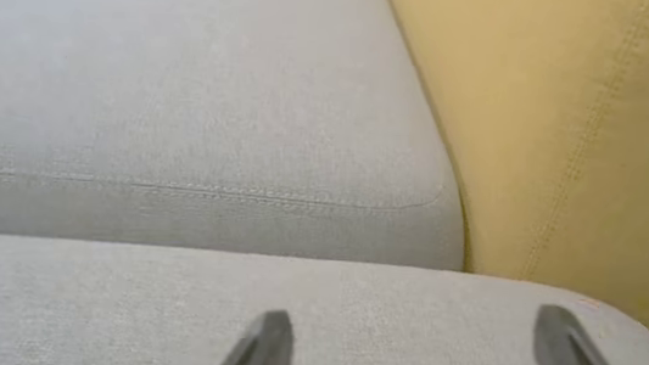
the point at [85, 226] z-depth ... 48cm
viewer distance to the point at [96, 304] ... 31cm
the point at [42, 119] z-depth ... 51cm
the point at [412, 11] z-depth ... 96cm
the point at [535, 50] compared to the point at [518, 318], nearer ... the point at [518, 318]
the point at [246, 20] z distance from camera ... 73cm
